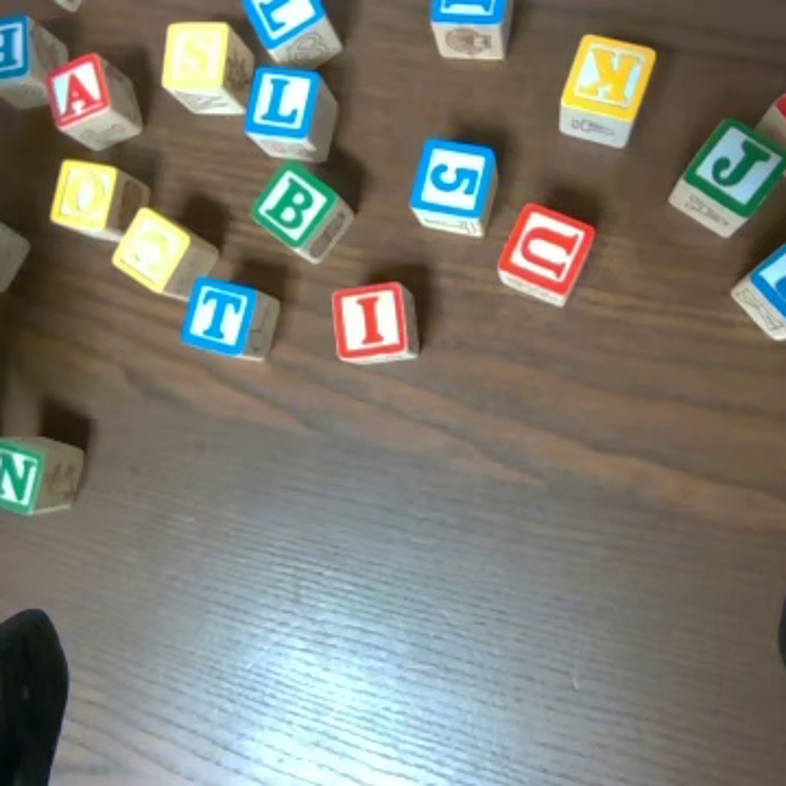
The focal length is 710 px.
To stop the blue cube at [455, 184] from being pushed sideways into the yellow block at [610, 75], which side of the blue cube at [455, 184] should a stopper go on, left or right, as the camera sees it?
right
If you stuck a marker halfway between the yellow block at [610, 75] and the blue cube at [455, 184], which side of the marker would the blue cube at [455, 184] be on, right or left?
left
